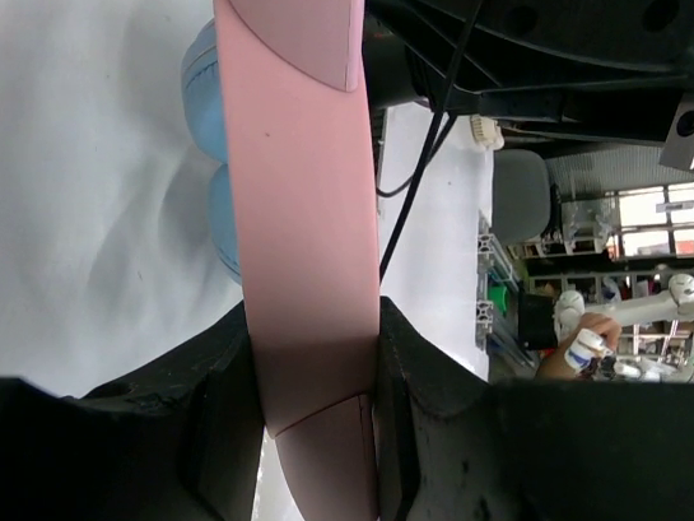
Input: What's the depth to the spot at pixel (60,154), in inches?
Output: 8.5 inches
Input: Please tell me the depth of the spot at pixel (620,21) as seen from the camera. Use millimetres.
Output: 109 millimetres
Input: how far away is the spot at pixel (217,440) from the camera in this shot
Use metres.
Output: 0.076 metres
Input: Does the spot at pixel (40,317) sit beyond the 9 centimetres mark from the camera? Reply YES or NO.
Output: YES
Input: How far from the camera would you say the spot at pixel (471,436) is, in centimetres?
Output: 4.1 centimetres
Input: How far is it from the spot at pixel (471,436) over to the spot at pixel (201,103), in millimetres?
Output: 202 millimetres
